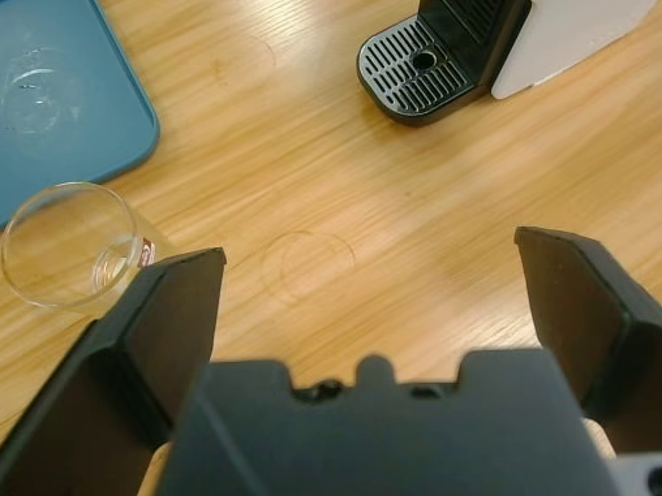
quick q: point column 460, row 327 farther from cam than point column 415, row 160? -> No.
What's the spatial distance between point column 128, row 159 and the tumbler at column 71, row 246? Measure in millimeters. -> 81
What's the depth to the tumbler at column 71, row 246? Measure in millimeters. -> 315
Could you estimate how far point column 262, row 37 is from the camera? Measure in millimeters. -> 370
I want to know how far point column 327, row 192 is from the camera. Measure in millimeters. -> 323
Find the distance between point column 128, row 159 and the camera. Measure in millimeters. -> 331
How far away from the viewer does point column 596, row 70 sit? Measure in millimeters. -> 352
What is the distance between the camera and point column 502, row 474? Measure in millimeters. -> 40
